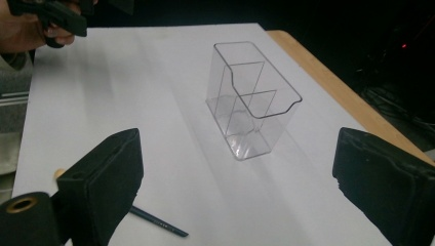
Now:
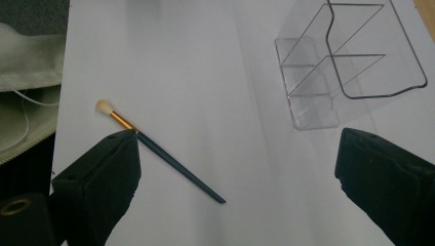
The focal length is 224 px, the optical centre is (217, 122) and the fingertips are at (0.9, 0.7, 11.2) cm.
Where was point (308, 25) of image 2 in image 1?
[220, 82]
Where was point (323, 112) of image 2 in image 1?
[255, 142]
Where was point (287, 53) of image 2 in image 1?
[215, 106]
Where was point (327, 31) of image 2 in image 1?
[231, 80]
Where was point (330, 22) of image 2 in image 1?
[231, 74]
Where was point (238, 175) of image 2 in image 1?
[195, 208]
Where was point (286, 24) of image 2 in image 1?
[209, 86]
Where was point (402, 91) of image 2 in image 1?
[290, 107]
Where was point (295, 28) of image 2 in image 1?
[214, 85]
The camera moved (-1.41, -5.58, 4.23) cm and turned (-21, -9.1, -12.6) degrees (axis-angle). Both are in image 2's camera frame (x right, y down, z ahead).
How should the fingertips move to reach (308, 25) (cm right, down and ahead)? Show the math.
In image 1: (220, 82)
Lens distortion: small
Corrected for the turn = (220, 82) rotated by (21, 9.1, 12.6) degrees = (280, -8)
Shift in y = -8 − 25 = -33 px
Pixels from centre = -8 − 122 = -130 px
Depth = (focal length × move down − pixels from centre × move ahead) ÷ shift = (224 × (-5.58) − (-130) × 4.23) ÷ (-33) = (-1249.92 − (-549.9)) ÷ (-33) = -700.02 ÷ (-33) = 21.2 cm
Right of the camera ≈ 8.7 cm
Down from the camera ≈ -9.4 cm
From the fingertips = (right, down, depth) − fingertips = (8.7, -9.4, 21.2) − (0.9, 0.7, 11.2) = (7.8, -10.1, 10.0) cm
Would the fingertips close on that exact spot? no
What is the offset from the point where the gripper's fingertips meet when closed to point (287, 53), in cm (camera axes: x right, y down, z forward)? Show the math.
In image 1: (215, 106)
Lens distortion: small
Corrected for the turn = (215, 106) rotated by (21, 9.1, 12.6) degrees = (266, 21)
Shift in y = 21 − 53 = -32 px
Pixels from centre = 21 − 122 = -101 px
Depth = (focal length × move down − pixels from centre × move ahead) ÷ shift = (224 × (-5.58) − (-101) × 4.23) ÷ (-32) = (-1249.92 − (-427.23)) ÷ (-32) = -822.69 ÷ (-32) = 25.7 cm
Right of the camera ≈ 8.2 cm
Down from the camera ≈ -8.0 cm
From the fingertips = (right, down, depth) − fingertips = (8.2, -8.0, 25.7) − (0.9, 0.7, 11.2) = (7.3, -8.7, 14.5) cm
Would the fingertips close on that exact spot? no
